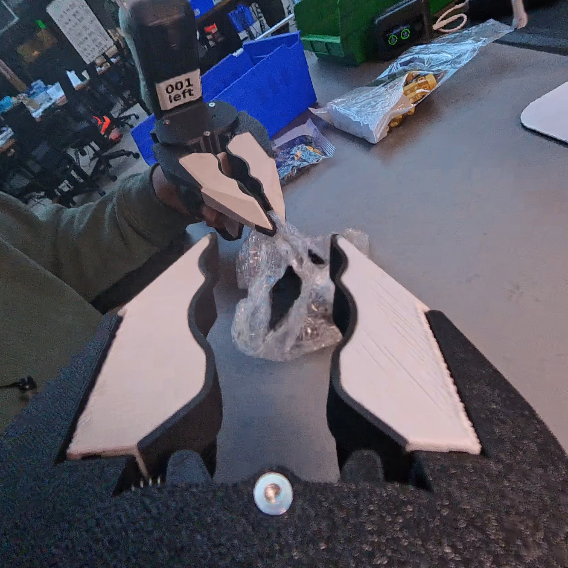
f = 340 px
**Which has the larger depth value, pixel (19, 293) or pixel (210, 202)?
A. pixel (210, 202) B. pixel (19, 293)**
B

**Along the viewing direction, how far away is pixel (40, 162)?
A. 11.015 metres B. 20.916 metres C. 3.055 metres D. 5.801 metres**
C

**Depth of pixel (403, 261) from the viewer?
A. 0.424 metres B. 0.273 metres**
B

**Report the depth value at pixel (418, 62).
A. 0.414 metres B. 0.585 metres C. 0.293 metres**
A

**Okay, pixel (334, 301) versus pixel (554, 196): which one's closer to the camera?
A. pixel (554, 196) B. pixel (334, 301)**
B

**I'm wondering how far pixel (554, 196) is from pixel (403, 261).
A. 0.111 metres B. 0.024 metres C. 0.239 metres D. 0.051 metres**
A

**How much distance lies between pixel (19, 293) and pixel (334, 301), point to point?
A. 0.357 metres B. 0.533 metres C. 0.798 metres**
A

